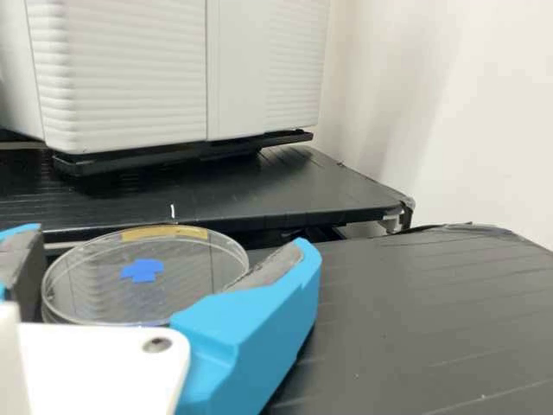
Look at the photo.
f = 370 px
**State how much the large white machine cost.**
The photo can't show its price.

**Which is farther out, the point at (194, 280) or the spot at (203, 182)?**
the spot at (203, 182)

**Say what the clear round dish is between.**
The dish is between the gripper's two fingers.

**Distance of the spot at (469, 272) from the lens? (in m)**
approx. 0.206 m

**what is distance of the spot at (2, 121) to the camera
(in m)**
approx. 0.357 m

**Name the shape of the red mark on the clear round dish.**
The mark is blue, and it's a cross.

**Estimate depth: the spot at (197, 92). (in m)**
approx. 0.341 m

